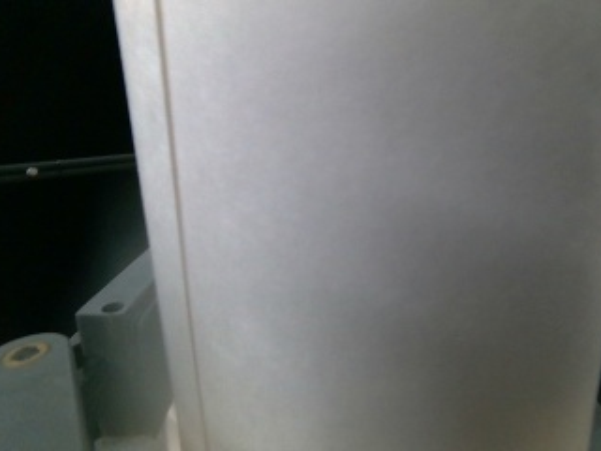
What's the distance from my viewpoint to the surface at (85, 267), in cm? Answer: Relative to the camera, the surface at (85, 267) sits at a depth of 118.8cm.
What's the distance from my viewpoint to the surface at (68, 188), in cm? Answer: Relative to the camera, the surface at (68, 188) sits at a depth of 112.5cm.
What's the distance from my viewpoint to the surface at (83, 359), in cm? Answer: Relative to the camera, the surface at (83, 359) sits at a depth of 7.1cm.
What's the distance from my viewpoint to the surface at (100, 87), in cm? Answer: Relative to the camera, the surface at (100, 87) sits at a depth of 113.1cm.
